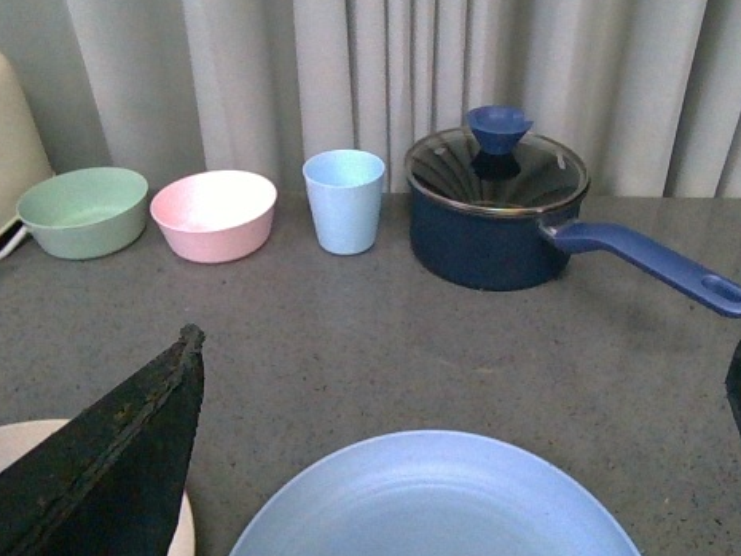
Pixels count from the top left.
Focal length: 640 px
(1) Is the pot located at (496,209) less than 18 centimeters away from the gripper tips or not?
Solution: no
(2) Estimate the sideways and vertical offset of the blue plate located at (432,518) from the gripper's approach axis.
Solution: right 0.6 centimeters and down 26.8 centimeters
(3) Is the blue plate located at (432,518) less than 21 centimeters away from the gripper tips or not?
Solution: no
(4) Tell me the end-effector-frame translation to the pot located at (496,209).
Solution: right 6.2 centimeters, down 18.7 centimeters and forward 37.8 centimeters
